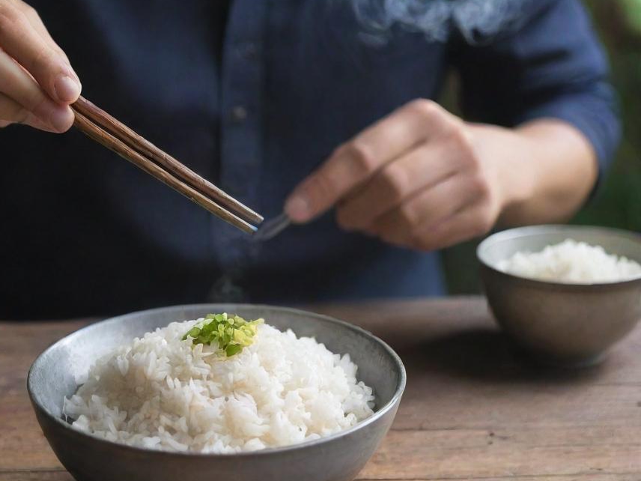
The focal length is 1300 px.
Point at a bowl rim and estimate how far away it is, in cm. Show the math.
Pixel: (225, 453)
Edges: (29, 389), (403, 386)
Size in the image = sqrt((403 - 29)**2 + (389 - 386)**2) = 374 px
True size ~ 15.1 cm
Depth = focal length * true size / size in the image = 1300 * 15.1 / 374 = 52.5 cm
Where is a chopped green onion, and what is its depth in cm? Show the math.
Pixel: (224, 333)
Edges: (183, 335), (257, 332)
Size in the image = sqrt((257 - 183)**2 + (335 - 332)**2) = 74 px
True size ~ 3.3 cm
Depth = focal length * true size / size in the image = 1300 * 3.3 / 74 = 58.0 cm
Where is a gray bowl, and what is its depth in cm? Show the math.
Pixel: (213, 479)
Edges: (46, 436), (381, 439)
Size in the image = sqrt((381 - 46)**2 + (439 - 436)**2) = 335 px
True size ~ 13.5 cm
Depth = focal length * true size / size in the image = 1300 * 13.5 / 335 = 52.4 cm
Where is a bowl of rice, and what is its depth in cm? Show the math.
Pixel: (216, 415)
Edges: (37, 418), (393, 411)
Size in the image = sqrt((393 - 37)**2 + (418 - 411)**2) = 356 px
True size ~ 15.1 cm
Depth = focal length * true size / size in the image = 1300 * 15.1 / 356 = 55.1 cm
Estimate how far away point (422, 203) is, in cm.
79.4
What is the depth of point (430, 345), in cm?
78.2
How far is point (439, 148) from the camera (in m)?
0.79
